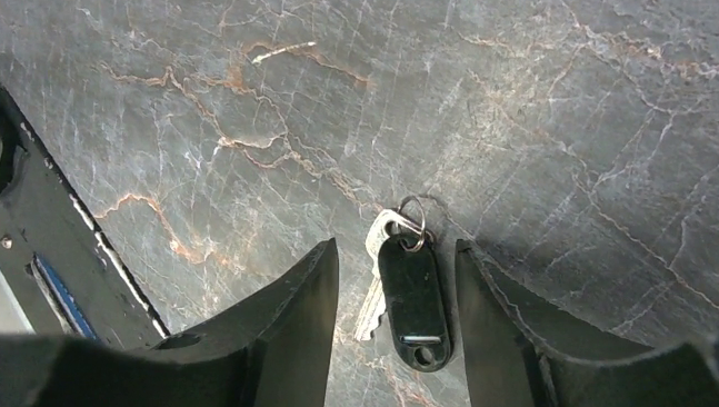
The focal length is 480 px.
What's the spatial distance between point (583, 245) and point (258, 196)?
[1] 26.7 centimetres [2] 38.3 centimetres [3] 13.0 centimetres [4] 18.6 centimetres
[3]
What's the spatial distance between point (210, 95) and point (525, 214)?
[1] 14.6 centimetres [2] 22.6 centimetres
[1]
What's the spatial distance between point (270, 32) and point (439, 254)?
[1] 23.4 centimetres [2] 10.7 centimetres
[2]
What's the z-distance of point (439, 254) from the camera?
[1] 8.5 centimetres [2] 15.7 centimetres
[2]
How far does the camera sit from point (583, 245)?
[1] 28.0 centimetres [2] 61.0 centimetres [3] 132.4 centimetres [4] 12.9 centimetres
[4]
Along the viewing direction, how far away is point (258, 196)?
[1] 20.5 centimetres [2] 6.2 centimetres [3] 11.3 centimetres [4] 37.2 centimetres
[1]
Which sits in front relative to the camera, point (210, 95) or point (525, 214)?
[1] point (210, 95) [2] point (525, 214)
[2]
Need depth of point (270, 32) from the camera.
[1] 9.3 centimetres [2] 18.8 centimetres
[2]
